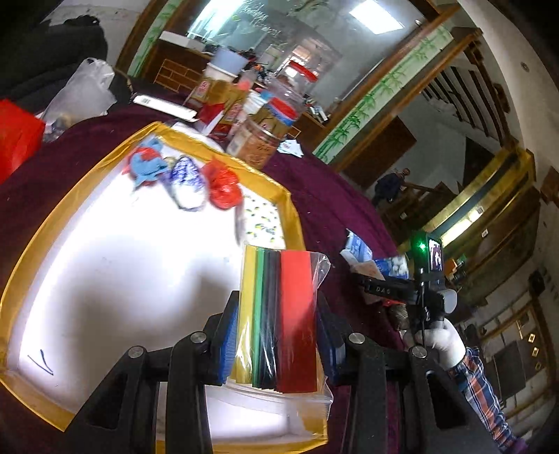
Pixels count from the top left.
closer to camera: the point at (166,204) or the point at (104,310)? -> point at (104,310)
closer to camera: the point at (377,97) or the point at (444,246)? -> point at (377,97)
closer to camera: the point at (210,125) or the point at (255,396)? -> point at (255,396)
